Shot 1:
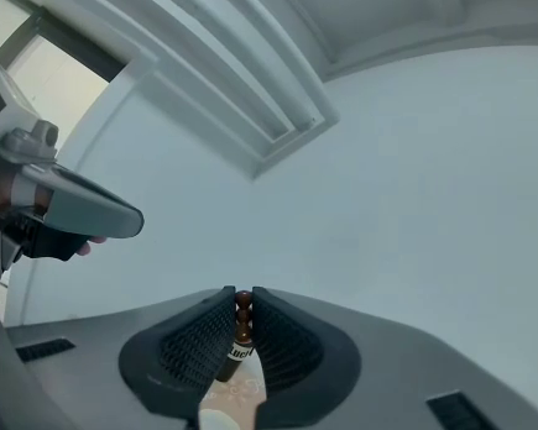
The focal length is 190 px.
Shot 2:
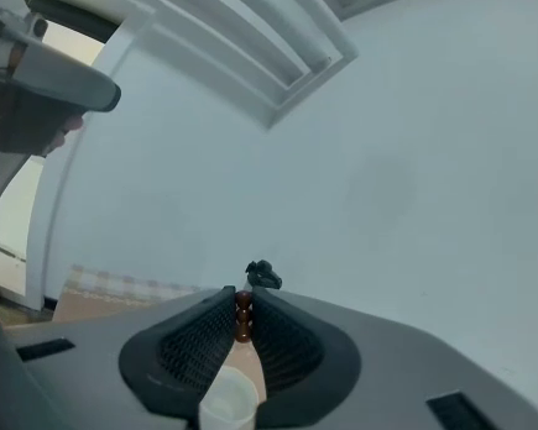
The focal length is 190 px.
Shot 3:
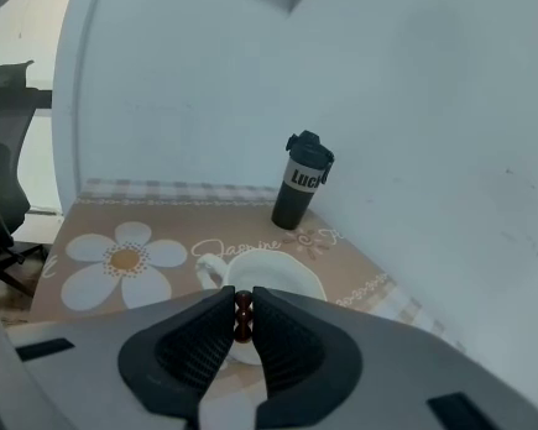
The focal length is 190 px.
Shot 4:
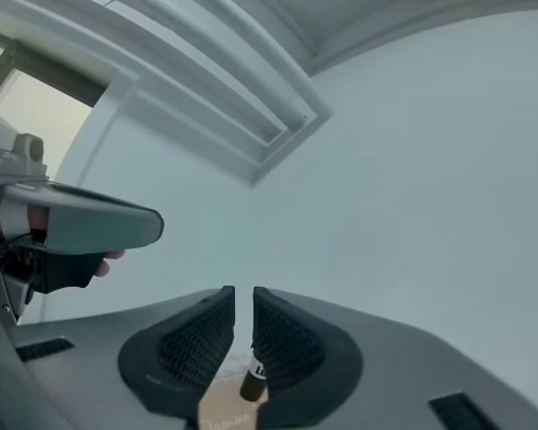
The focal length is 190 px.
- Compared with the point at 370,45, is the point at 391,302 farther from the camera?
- Nope
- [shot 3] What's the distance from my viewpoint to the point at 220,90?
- Seen from the camera, the point at 220,90 lies at a depth of 756mm.
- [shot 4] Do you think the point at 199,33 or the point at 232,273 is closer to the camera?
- From the camera's viewpoint, the closer of the point at 199,33 and the point at 232,273 is the point at 199,33.
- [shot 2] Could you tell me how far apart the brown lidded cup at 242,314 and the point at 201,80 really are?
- In the real scene, the brown lidded cup at 242,314 and the point at 201,80 are separated by 1107mm, point to point.
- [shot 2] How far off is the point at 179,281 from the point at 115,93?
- The point at 115,93 and the point at 179,281 sit about 1179mm from each other.
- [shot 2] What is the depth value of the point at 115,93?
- The point at 115,93 has a depth from the camera of 85mm.
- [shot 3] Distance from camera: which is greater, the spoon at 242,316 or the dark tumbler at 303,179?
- Comparing how far the spoon at 242,316 and the dark tumbler at 303,179 are from the camera, the farther is the dark tumbler.
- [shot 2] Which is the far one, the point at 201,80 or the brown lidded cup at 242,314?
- In terms of distance to the camera, between the point at 201,80 and the brown lidded cup at 242,314 the larger belongs to the point at 201,80.
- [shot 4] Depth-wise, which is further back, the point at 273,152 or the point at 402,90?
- Seen from the camera, of the point at 273,152 and the point at 402,90 the further one is the point at 273,152.
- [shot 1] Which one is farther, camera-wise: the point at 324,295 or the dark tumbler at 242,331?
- Of the point at 324,295 and the dark tumbler at 242,331, the camera is farther from the point at 324,295.
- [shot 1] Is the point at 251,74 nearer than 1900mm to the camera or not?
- Yep
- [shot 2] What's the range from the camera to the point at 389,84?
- Measured from the camera, the point at 389,84 is 575mm away.
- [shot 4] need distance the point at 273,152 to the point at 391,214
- The actual distance between the point at 273,152 and the point at 391,214 is close to 849mm.
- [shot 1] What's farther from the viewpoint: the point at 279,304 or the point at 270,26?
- As for the point at 279,304 and the point at 270,26, the farther away is the point at 270,26.
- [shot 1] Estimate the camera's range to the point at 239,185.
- By my estimate, the point at 239,185 is 1209mm from the camera.
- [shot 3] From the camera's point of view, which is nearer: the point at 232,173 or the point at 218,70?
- For the point at 232,173 versus the point at 218,70, closer to the camera is the point at 218,70.
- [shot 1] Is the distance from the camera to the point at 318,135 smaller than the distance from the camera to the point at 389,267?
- Nope
